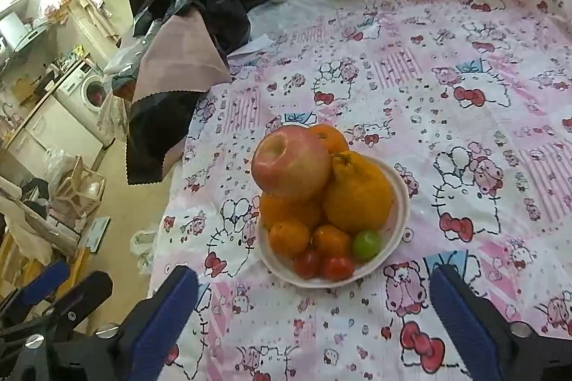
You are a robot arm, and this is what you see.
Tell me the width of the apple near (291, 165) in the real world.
8.2 cm
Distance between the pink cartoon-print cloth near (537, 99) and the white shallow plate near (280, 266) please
43.3 cm
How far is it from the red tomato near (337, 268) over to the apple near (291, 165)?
11.7 cm
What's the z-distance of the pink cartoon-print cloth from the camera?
33.9 cm
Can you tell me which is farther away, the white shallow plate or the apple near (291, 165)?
The white shallow plate
